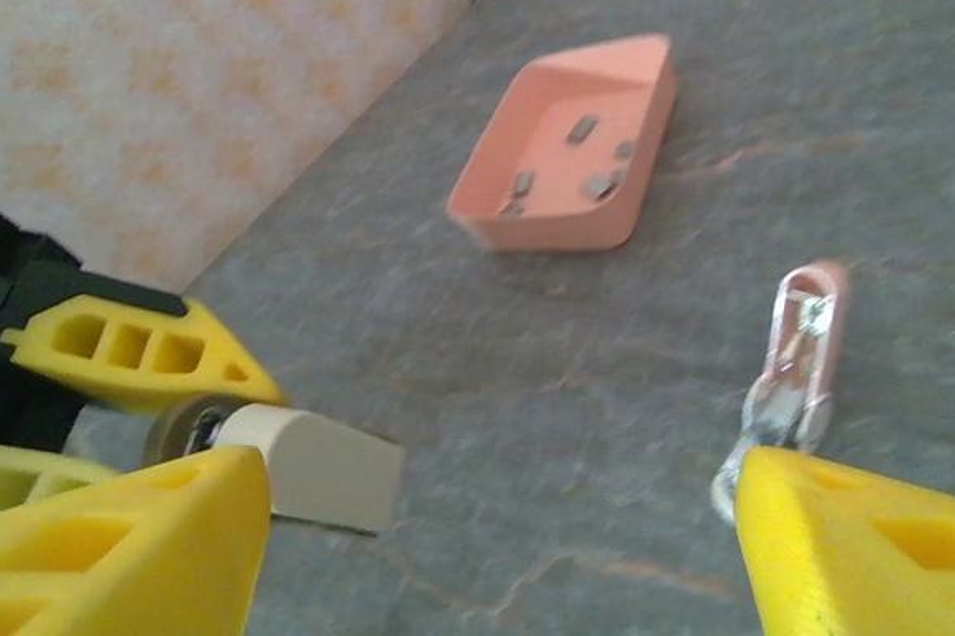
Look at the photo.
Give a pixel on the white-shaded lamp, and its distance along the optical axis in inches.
I don't see a white-shaded lamp.
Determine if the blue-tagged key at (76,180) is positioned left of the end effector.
This photo doesn't show any blue-tagged key.
